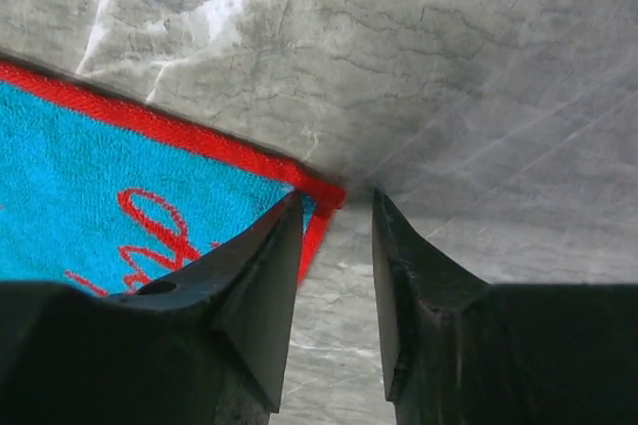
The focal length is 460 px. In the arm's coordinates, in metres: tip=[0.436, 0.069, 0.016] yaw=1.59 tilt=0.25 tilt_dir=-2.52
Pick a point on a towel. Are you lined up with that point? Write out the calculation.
Towel: at (99, 191)
Going straight down, the gripper lands at: (336, 198)
Gap right in the image ≈ -0.085 m
Gap up in the image ≈ -0.006 m
Image right, in the arm's axes = (cos(yaw), sin(yaw)) = (cos(1.59), sin(1.59)) = (-0.019, 1.000)
Image up, in the arm's axes = (-sin(yaw), cos(yaw)) = (-1.000, -0.019)
Move = gap right · image right + gap up · image up = -0.085 · (-0.019, 1.000) + (-0.006) · (-1.000, -0.019) = (0.008, -0.085) m
New position = tip + move = (0.436, 0.069) + (0.008, -0.085) = (0.444, -0.016) m
Length of the move = √(0.008² + (-0.085)²) = 0.085 m
Lined up (within 0.02 m)? 0.085 ≥ 0.02, so no
